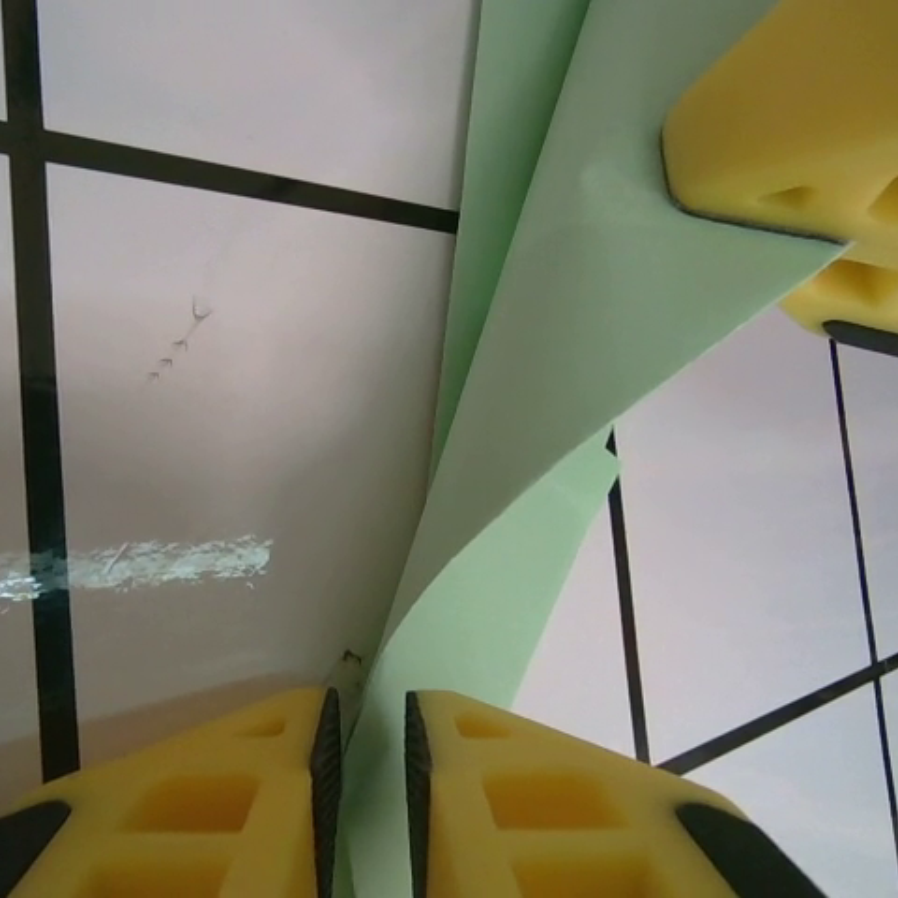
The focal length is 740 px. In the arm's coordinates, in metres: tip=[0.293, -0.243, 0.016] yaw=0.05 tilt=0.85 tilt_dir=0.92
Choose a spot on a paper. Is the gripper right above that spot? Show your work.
Paper: pixel (593, 339)
Going straight down, the gripper lands at: (358, 718)
Gap right in the picture ≈ 0.020 m
Gap up in the picture ≈ 0.049 m
Picture right, in the arm's axes = (cos(yaw), sin(yaw)) = (cos(0.05), sin(0.05)) = (0.999, 0.050)
Picture up, in the arm's axes = (-sin(yaw), cos(yaw)) = (-0.050, 0.999)
Move = gap right * picture right + gap up * picture up = 0.020 * (0.999, 0.050) + 0.049 * (-0.050, 0.999) = (0.018, 0.050) m
New position = tip + move = (0.293, -0.243) + (0.018, 0.050) = (0.311, -0.193) m
Length of the move = sqrt(0.018^2 + 0.050^2) = 0.053 m
Lined up (within 0.02 m)? 0.053 >= 0.02, so no
